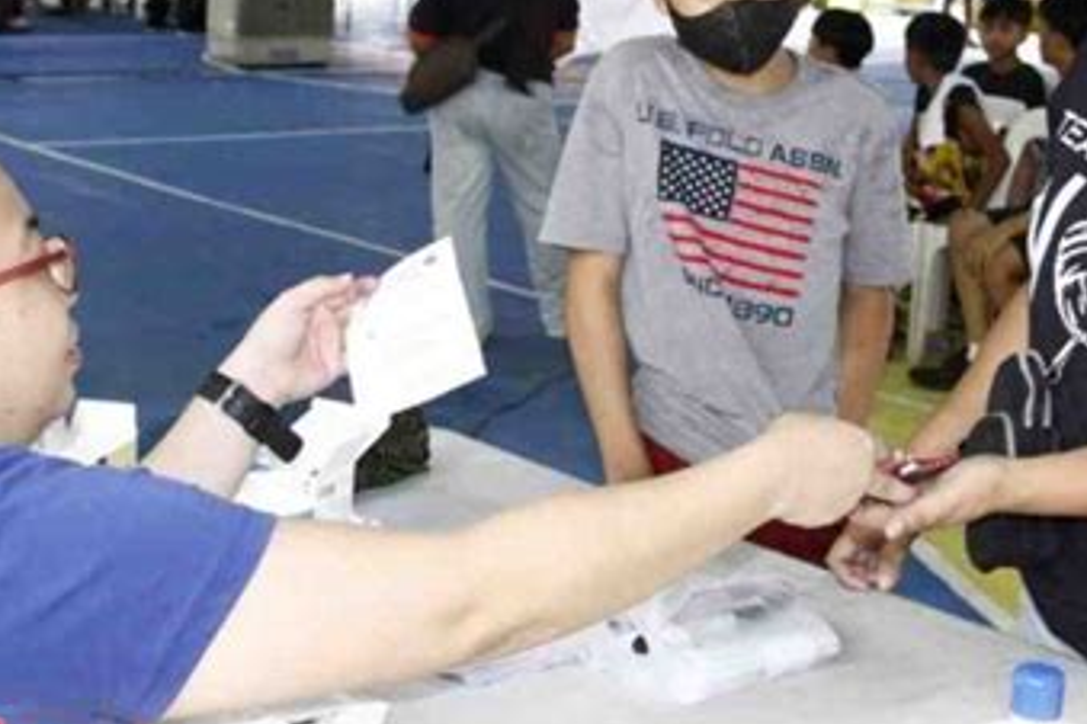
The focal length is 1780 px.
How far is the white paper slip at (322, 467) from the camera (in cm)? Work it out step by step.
Endpoints: (330, 398), (291, 517)
True size ≈ 13.2 cm
Apparent size = √((330 − 291)² + (517 − 398)²) = 125 px
Depth = focal length × true size ÷ apparent size = 1780 × 13.2 ÷ 125 = 188.0 cm
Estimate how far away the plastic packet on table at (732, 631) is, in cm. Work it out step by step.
Endpoints: (598, 669), (813, 606)
True size ≈ 20.9 cm
Apparent size = √((813 − 598)² + (669 − 606)²) = 224 px
Depth = focal length × true size ÷ apparent size = 1780 × 20.9 ÷ 224 = 166.1 cm
